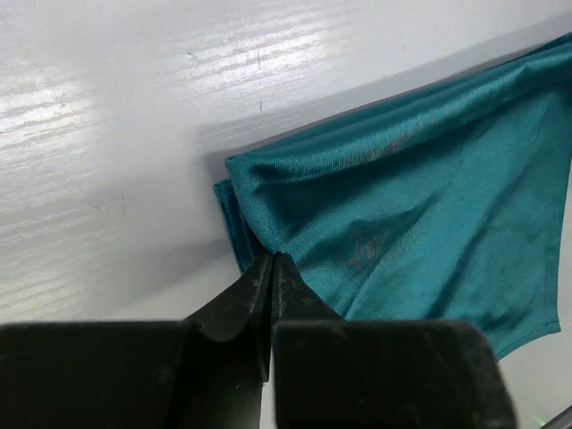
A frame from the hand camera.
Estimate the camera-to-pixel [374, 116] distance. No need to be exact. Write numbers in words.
Seventeen centimetres
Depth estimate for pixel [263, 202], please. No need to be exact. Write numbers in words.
Fifteen centimetres
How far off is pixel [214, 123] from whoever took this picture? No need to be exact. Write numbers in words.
Fourteen centimetres
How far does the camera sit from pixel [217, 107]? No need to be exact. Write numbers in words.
Fourteen centimetres
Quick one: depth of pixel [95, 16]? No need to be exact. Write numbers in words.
Twelve centimetres
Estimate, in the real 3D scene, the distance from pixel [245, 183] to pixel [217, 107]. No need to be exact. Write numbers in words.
Three centimetres
